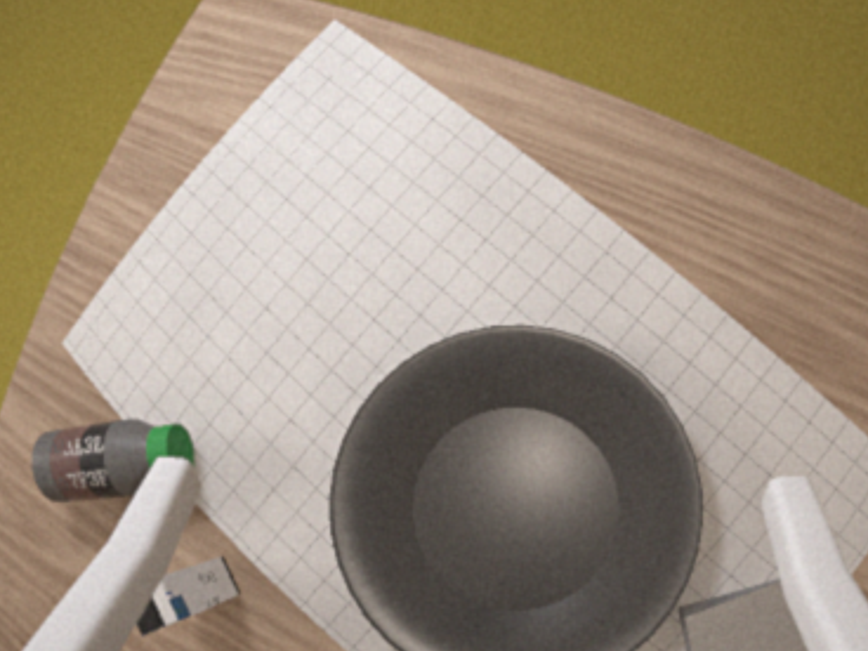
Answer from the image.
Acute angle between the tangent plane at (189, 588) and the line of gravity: 0 deg
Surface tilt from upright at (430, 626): 67 deg
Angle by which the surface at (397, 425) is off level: 23 deg
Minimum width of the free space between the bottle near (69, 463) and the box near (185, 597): 4.5 cm
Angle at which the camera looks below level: 76 deg
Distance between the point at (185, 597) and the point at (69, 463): 10.3 cm
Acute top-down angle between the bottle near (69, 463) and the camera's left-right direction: 8 deg
